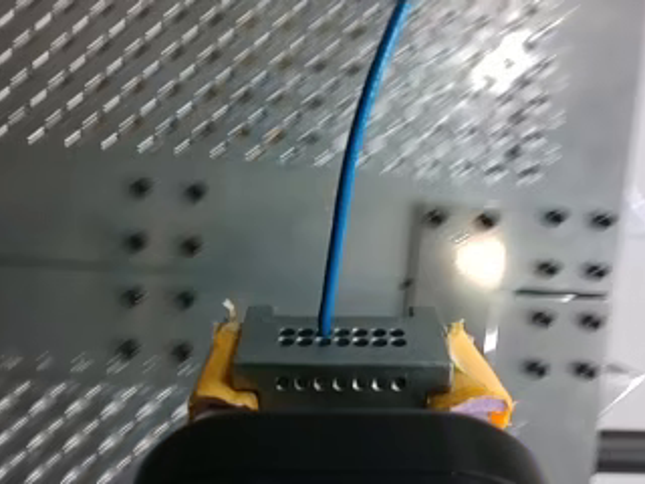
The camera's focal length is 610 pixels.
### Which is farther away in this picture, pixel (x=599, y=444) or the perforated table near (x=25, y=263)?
Pixel (x=599, y=444).

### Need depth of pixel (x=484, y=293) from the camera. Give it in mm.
It's about 358 millimetres away.

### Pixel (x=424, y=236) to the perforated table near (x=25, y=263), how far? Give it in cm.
The distance is about 22.8 centimetres.

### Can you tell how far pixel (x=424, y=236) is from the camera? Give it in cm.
The camera is 35.6 centimetres from pixel (x=424, y=236).

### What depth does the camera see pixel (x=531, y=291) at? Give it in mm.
The camera is 361 millimetres from pixel (x=531, y=291).

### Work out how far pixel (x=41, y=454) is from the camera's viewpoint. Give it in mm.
Looks like 350 millimetres.

